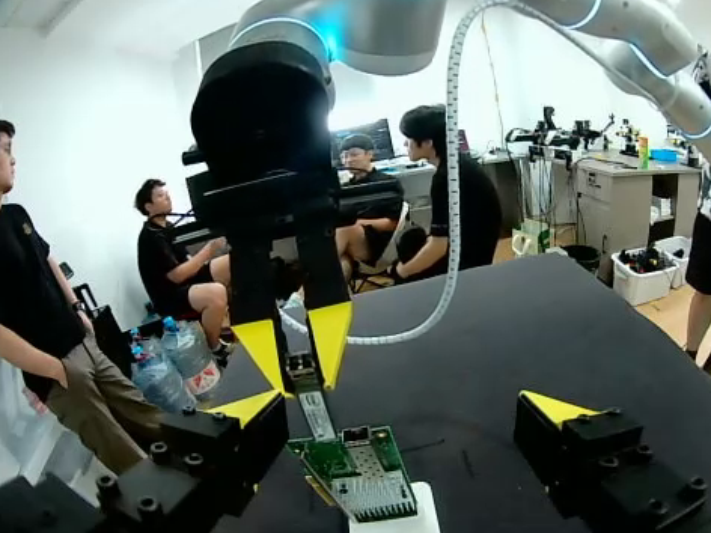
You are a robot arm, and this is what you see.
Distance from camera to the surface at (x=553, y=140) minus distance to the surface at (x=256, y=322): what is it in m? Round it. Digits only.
1.50
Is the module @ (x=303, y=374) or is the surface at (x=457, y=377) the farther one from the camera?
surface at (x=457, y=377)
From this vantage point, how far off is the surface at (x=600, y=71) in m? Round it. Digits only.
1.93
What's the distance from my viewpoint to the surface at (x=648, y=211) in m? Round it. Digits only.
1.30
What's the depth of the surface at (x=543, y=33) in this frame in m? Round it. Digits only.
1.97
